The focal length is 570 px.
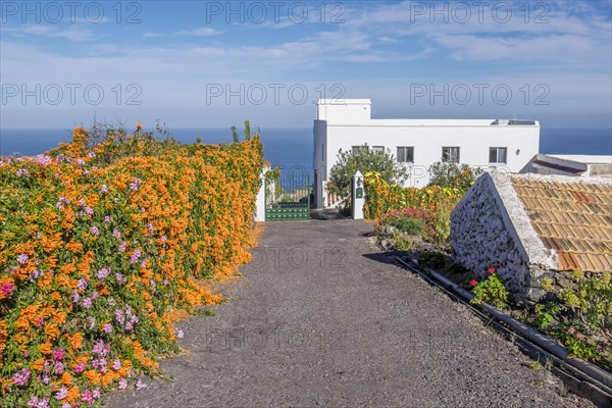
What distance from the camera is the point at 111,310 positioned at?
5.68m

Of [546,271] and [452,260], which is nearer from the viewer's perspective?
[546,271]

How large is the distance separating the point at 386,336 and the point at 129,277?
137 inches

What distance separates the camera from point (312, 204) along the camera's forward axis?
3650cm

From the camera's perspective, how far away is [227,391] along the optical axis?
5.77m

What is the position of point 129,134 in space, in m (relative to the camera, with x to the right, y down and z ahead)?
(-3.71, -1.46, 11.98)

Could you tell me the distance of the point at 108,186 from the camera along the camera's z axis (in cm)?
583

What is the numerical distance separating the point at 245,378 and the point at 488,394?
8.28ft

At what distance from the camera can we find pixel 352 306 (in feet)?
30.0

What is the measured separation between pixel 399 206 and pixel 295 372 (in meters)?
16.7

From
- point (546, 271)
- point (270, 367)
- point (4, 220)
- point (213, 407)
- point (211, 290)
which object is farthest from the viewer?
point (211, 290)

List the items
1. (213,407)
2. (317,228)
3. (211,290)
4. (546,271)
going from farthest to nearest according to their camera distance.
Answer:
(317,228) → (211,290) → (546,271) → (213,407)

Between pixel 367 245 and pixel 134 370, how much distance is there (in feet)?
34.0

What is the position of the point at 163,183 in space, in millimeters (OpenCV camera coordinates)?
(-1794, -264, 7215)

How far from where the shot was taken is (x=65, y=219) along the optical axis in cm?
488

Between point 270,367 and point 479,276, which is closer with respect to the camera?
point 270,367

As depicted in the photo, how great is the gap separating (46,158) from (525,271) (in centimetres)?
652

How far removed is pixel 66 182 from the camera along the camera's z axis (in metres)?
5.32

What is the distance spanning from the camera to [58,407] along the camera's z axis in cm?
478

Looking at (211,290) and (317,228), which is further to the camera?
(317,228)

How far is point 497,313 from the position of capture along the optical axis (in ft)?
27.1

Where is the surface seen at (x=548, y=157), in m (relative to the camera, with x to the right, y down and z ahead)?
(12.40, -2.38, 29.30)

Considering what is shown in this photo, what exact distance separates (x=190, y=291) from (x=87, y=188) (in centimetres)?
344
